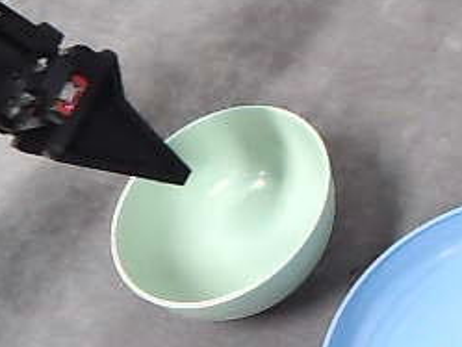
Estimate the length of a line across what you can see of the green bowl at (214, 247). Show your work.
Actual size ≈ 13.4 cm
Edges: (151, 302), (311, 127)
Apparent size = √((311 - 151)² + (302 - 127)²) = 237 px
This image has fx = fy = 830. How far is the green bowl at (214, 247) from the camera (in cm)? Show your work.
Depth = focal length · actual size / apparent size = 830 · 13.4 / 237 = 46.9 cm
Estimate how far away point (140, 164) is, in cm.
46.0
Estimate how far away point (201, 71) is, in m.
0.606
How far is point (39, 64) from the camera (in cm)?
41.0
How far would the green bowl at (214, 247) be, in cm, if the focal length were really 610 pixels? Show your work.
Depth = focal length · actual size / apparent size = 610 · 13.4 / 237 = 34.5 cm
